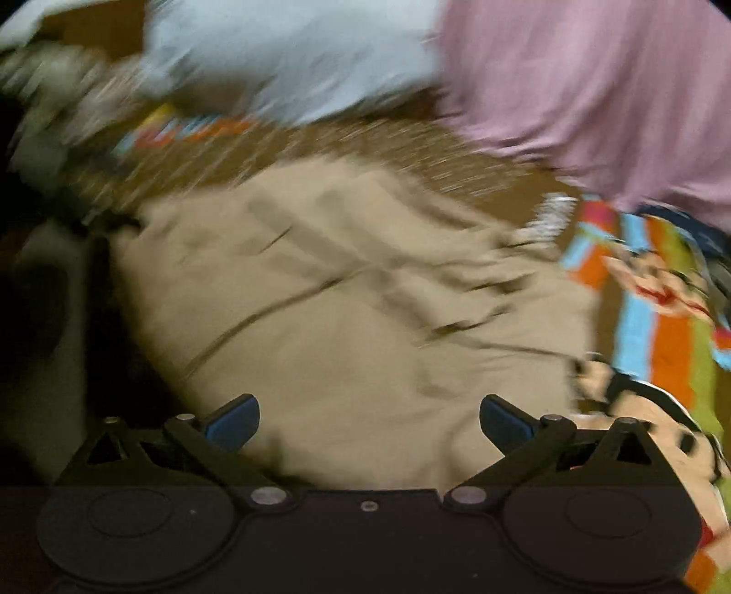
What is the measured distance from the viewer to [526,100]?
3.033ft

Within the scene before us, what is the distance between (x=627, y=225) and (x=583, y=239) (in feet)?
1.197

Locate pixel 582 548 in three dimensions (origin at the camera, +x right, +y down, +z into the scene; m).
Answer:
(0.033, 0.037, 0.036)

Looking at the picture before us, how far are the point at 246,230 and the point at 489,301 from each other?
0.994 ft

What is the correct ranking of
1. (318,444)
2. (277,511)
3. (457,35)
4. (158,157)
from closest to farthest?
(277,511) < (318,444) < (158,157) < (457,35)

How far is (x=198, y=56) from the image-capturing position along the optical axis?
596 millimetres

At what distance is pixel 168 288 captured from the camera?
0.284 metres

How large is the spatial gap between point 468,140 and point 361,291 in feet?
3.019

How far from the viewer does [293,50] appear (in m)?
0.711

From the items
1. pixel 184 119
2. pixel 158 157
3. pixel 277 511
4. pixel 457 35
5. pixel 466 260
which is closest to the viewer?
pixel 277 511

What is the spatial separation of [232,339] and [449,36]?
154.4cm

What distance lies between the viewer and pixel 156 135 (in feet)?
2.176

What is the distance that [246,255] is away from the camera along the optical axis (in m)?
0.350

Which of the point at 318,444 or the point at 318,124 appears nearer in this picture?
the point at 318,444

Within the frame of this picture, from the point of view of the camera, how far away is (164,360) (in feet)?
0.761

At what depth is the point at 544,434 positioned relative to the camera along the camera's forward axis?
0.251 ft

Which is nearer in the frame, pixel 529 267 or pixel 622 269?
pixel 529 267

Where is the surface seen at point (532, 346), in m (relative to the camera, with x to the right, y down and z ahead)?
(0.166, 0.032, 0.316)

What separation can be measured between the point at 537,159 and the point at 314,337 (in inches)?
44.64

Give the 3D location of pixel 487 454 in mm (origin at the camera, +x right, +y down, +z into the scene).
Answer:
(81, 97, 211)

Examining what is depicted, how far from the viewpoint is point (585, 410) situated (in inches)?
10.51

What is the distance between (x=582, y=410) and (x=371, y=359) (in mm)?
204

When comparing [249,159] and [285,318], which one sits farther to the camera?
[249,159]
